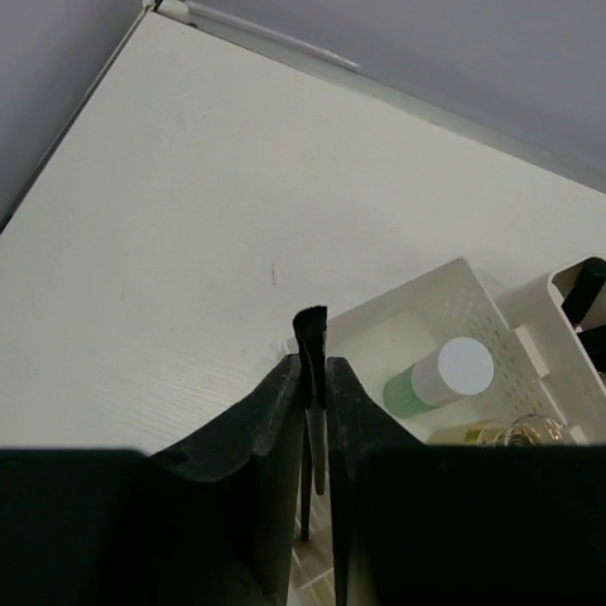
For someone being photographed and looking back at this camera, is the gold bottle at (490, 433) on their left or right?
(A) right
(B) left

(B)

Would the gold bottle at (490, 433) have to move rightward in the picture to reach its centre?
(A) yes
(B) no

(B)

